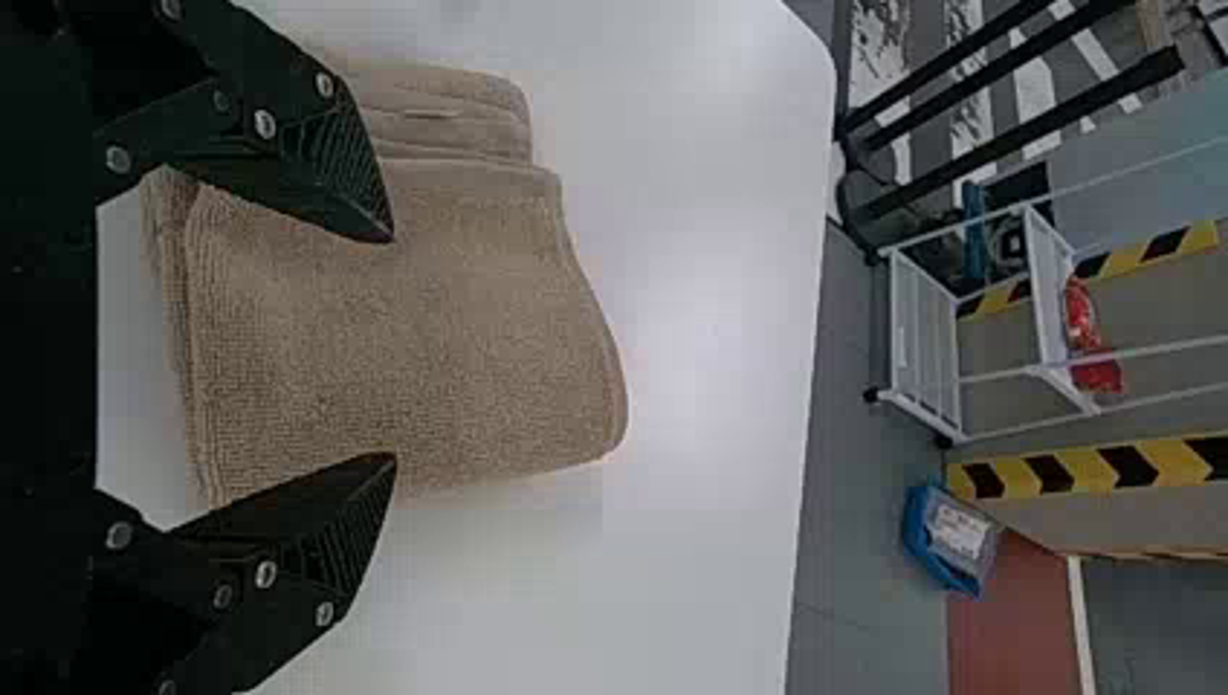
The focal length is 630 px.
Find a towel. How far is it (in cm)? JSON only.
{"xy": [421, 348], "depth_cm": 25.2}
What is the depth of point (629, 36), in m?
0.461
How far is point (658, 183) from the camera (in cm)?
43.6
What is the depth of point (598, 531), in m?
0.335
